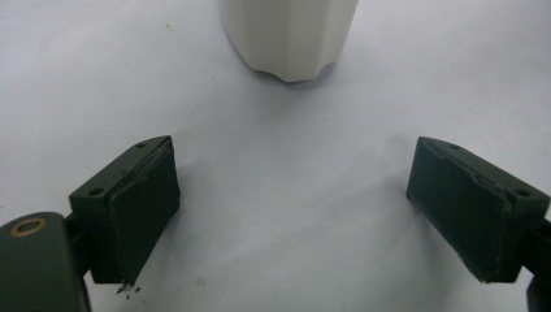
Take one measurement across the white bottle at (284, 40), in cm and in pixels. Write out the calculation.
Physical size ~ 4.7 cm
Edge pixels: (231, 40), (345, 40)
Size in pixels = 345 - 231 = 114 px
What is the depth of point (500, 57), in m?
0.13
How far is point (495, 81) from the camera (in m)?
0.12
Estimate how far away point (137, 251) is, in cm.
6.9
